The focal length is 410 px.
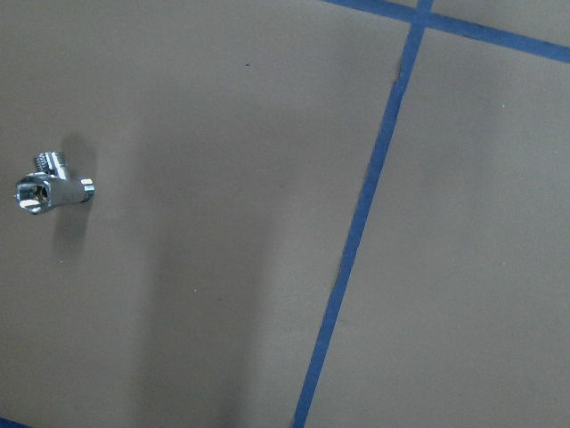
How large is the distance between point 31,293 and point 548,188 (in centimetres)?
40.7

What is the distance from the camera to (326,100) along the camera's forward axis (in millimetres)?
300

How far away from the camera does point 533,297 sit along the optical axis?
305 mm

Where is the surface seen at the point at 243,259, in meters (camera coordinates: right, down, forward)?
(-0.033, 0.037, 0.319)

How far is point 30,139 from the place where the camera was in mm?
321

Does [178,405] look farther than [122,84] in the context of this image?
Yes

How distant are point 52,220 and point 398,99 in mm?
283

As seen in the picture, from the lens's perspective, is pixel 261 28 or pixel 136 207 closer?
pixel 261 28

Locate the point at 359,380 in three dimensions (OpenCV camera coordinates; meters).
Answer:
(0.057, 0.131, 0.323)

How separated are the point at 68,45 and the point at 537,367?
43.0cm

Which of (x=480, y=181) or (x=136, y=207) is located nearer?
(x=480, y=181)

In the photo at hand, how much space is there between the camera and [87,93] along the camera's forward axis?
313 millimetres

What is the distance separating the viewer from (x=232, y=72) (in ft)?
0.995

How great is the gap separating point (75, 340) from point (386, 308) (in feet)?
0.828

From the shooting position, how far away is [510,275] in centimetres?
30.4

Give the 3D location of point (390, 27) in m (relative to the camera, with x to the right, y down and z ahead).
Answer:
(0.074, -0.131, 0.291)

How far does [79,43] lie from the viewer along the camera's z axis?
0.309 m

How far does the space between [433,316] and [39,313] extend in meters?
0.315

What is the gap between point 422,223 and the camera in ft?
1.001

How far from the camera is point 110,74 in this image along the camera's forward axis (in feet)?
1.017

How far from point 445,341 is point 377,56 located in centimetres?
21.8
